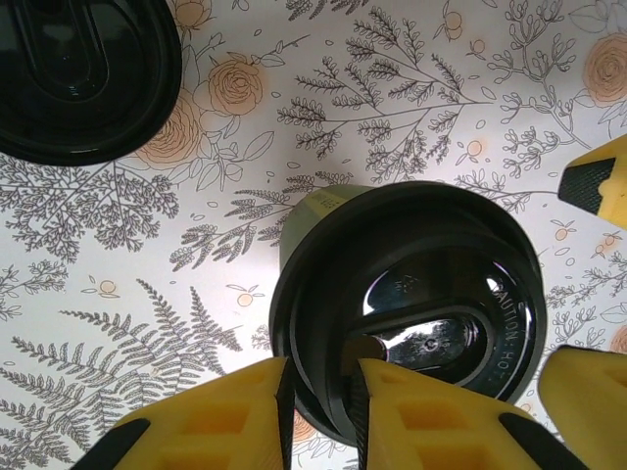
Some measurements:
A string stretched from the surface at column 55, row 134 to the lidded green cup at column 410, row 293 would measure 0.15 metres.
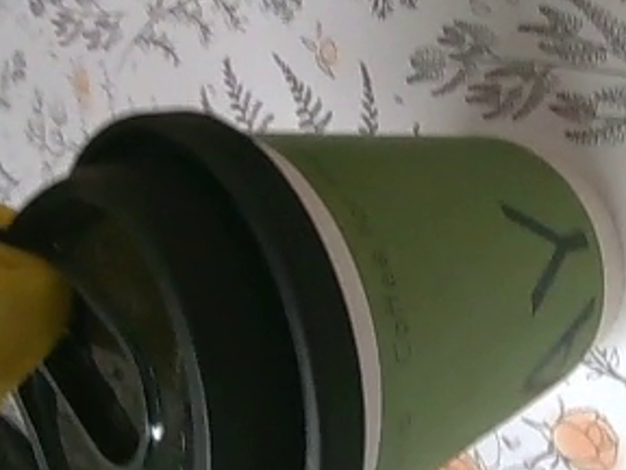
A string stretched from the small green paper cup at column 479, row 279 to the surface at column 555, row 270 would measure 0.03 metres.
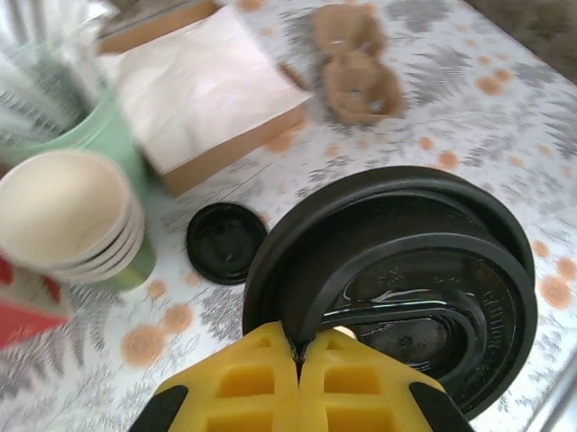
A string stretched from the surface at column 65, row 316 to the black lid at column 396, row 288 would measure 0.36 metres.
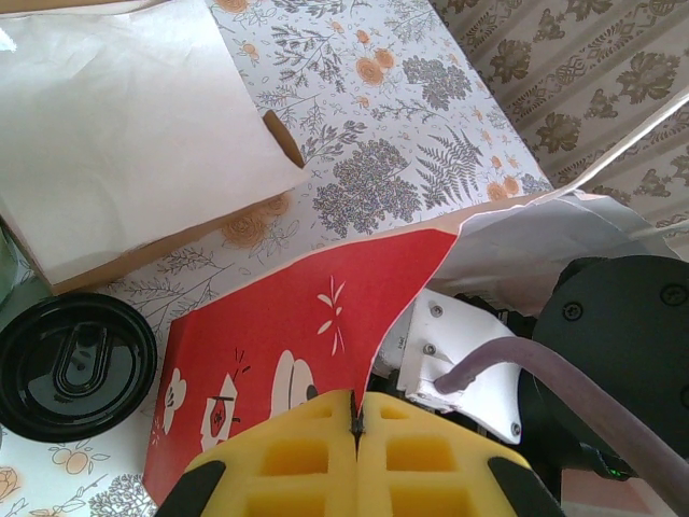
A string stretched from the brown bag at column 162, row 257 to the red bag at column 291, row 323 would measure 0.24 metres.
